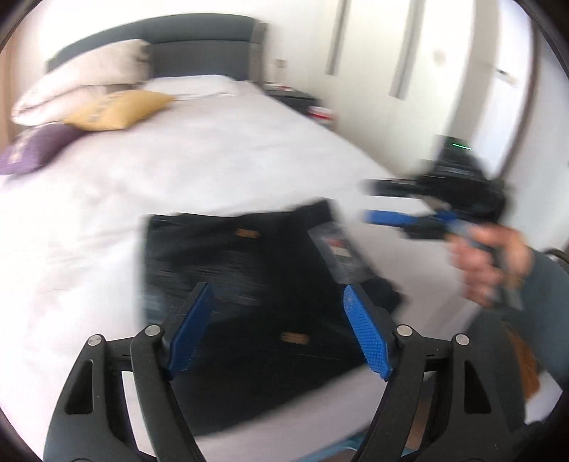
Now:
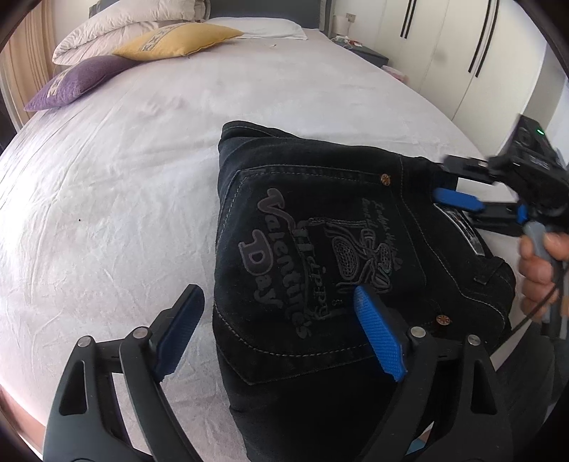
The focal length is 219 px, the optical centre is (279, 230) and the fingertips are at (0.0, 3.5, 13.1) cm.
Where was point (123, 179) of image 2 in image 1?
[78, 259]
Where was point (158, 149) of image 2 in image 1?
[104, 233]
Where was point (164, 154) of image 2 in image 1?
[109, 238]
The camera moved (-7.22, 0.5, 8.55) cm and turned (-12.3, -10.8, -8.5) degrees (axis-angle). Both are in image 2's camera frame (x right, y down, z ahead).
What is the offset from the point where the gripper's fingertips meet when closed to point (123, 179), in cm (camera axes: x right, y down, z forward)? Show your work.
In image 1: (78, 259)
Lens distortion: too large to triangulate
Depth by eye ≈ 21.8 cm
Right of the camera ≈ -19.6 cm
Down from the camera ≈ -6.4 cm
From the fingertips = (right, down, depth) − fingertips = (-19.6, -6.4, 21.8) − (0.0, 3.5, 13.1) = (-19.6, -9.9, 8.7) cm
Would closing now pinch that exact spot? no
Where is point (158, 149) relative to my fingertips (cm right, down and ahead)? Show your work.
In image 1: (104, 233)
Lens distortion: too large to triangulate
Depth by eye ≈ 25.7 cm
Right of the camera ≈ -16.9 cm
Down from the camera ≈ -11.3 cm
From the fingertips = (right, down, depth) − fingertips = (-16.9, -11.3, 25.7) − (0.0, 3.5, 13.1) = (-16.9, -14.8, 12.6) cm
Would closing now pinch that exact spot? no
